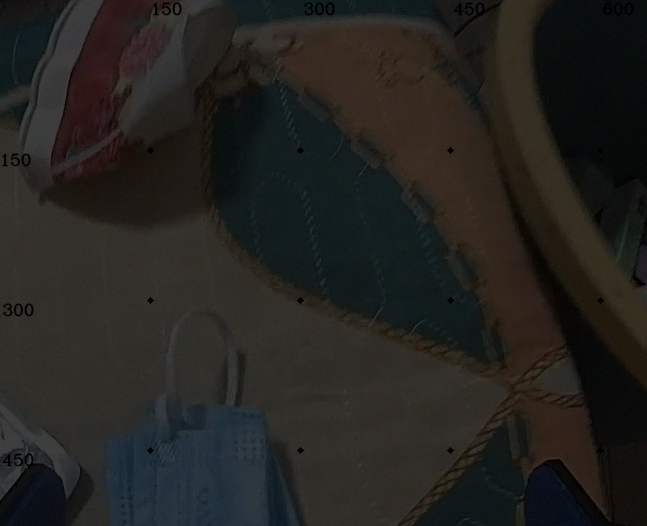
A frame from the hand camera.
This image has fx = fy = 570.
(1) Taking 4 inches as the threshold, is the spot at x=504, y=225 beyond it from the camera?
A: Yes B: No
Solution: A: Yes
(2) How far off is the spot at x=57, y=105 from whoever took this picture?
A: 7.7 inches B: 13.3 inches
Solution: A: 7.7 inches
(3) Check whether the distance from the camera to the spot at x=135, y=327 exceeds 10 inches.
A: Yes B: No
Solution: B: No
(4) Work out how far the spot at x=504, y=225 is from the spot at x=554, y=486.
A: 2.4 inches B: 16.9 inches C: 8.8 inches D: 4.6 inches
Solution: D: 4.6 inches
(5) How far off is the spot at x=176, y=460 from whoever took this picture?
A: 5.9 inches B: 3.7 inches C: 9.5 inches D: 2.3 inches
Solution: A: 5.9 inches
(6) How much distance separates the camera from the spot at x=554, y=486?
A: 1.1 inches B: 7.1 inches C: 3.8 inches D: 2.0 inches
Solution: C: 3.8 inches
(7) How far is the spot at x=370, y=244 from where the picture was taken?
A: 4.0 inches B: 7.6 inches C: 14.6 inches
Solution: B: 7.6 inches
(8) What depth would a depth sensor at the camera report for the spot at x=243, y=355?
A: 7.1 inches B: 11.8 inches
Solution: A: 7.1 inches
